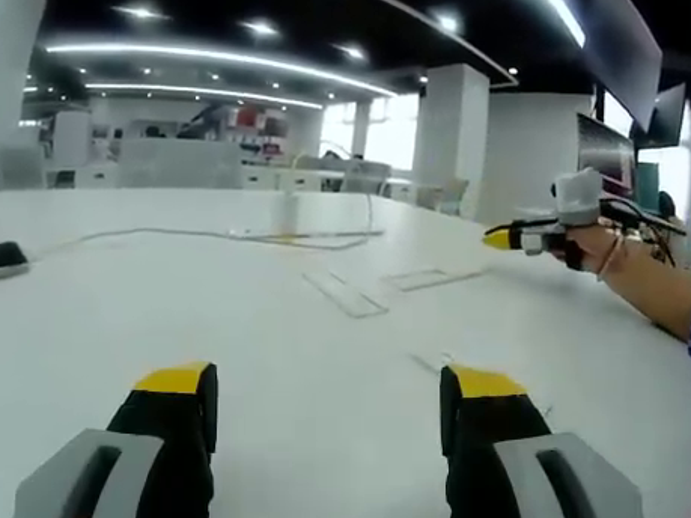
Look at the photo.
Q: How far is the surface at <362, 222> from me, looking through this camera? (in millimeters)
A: 744 mm
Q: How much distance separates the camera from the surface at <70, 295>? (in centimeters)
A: 21.3 cm
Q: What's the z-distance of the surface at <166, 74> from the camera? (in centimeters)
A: 421.1 cm
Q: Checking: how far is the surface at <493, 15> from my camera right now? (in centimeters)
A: 251.7 cm
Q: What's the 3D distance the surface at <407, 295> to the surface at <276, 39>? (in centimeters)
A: 491.7 cm
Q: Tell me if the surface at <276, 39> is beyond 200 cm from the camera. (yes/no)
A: yes
